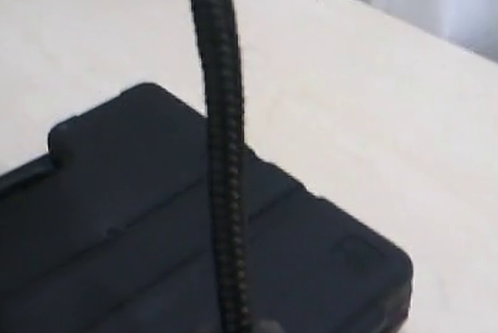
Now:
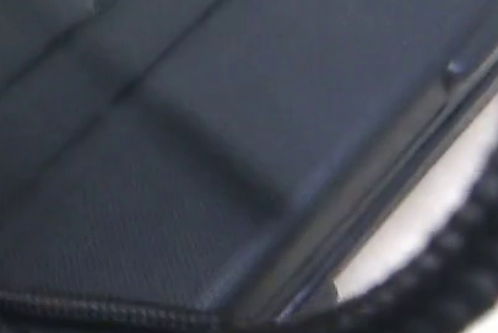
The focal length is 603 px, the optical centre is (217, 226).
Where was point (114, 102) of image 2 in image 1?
[109, 313]
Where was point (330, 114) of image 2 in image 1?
out of view
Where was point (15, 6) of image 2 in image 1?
[47, 222]
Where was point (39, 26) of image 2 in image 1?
[63, 242]
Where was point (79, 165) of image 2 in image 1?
out of view
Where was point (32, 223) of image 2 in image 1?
out of view
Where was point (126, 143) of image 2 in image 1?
out of view
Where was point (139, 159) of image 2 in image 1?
out of view
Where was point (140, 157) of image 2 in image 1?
out of view
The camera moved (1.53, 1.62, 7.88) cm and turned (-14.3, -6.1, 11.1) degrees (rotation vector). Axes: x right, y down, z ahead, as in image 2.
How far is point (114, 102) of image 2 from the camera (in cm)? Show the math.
In image 1: (109, 313)
Lens distortion: small
Without the rotation = (109, 313) rotated by (14.3, 6.1, -11.1) degrees = (179, 175)
Shift in y = 175 - 102 = 73 px
Pixels from centre = 175 - 226 = -51 px
Depth = (focal length * move down - pixels from centre * move ahead) / shift = (603 * 1.62 - (-51) * 7.88) / 73 = (976.86 - (-401.88)) / 73 = 1378.74 / 73 = 18.9 cm
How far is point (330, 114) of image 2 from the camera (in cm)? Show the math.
In image 1: out of view, so can't triangulate
Estimated depth: about 17.4 cm
